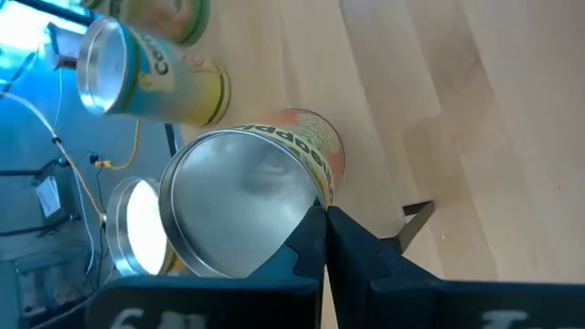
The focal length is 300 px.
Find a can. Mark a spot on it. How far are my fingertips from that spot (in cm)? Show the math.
Where the fingertips would meet: pixel (322, 219), depth ≈ 11.0 cm
Can: pixel (143, 79), depth ≈ 20.6 cm
Forward = object depth − fingertip depth = 20.6 − 11.0 = 9.6 cm
Right of the fingertips ≈ -11.7 cm
Down from the fingertips ≈ -8.1 cm
Total distance = √(forward² + right² + down²) = √(9.6² + (-11.7)² + (-8.1)²) = 17.2 cm
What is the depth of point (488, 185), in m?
0.29
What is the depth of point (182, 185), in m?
0.12
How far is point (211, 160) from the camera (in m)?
0.12
